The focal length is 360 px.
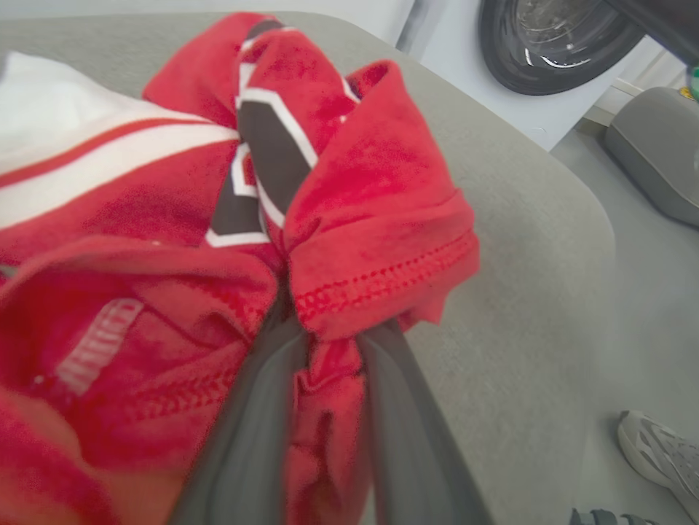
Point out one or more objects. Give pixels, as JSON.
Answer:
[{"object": "shoe", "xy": [672, 451]}, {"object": "dark round drum", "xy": [555, 44]}]

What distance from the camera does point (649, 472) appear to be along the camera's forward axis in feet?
2.228

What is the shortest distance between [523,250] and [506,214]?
0.117 feet

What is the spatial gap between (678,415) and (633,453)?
0.720 feet

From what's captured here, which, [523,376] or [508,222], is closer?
[523,376]

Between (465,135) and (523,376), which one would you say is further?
(465,135)

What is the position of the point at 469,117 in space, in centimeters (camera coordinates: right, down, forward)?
(13.1, -15.9, 38.7)

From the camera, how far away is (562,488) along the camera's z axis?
0.168 meters

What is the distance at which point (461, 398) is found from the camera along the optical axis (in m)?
0.174

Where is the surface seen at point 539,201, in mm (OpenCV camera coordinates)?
(174, -56, 326)

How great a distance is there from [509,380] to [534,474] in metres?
0.045

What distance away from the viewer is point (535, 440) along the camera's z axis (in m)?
0.179

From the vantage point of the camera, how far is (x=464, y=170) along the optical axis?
0.304 metres

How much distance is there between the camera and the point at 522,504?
0.514ft

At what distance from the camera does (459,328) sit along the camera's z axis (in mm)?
197

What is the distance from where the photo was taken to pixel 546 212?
32.0 cm

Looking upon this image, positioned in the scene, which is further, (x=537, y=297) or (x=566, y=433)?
(x=537, y=297)

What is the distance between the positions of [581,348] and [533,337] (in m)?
0.042
